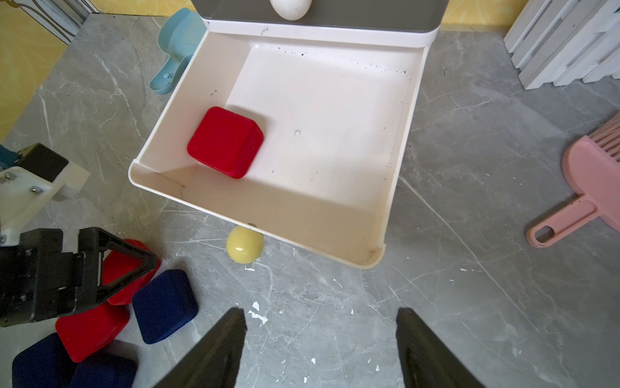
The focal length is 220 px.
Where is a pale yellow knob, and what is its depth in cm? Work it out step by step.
Pixel: (246, 241)
Edges: (227, 239), (261, 252)
Apparent size = sqrt((261 - 227)^2 + (252 - 239)^2) = 36 px
Actual size: about 2.8 cm
Distance = focal length * actual size / apparent size = 220 * 2.8 / 36 = 17.1 cm
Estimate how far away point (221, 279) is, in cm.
26.4
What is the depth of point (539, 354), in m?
0.210
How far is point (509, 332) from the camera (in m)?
0.218
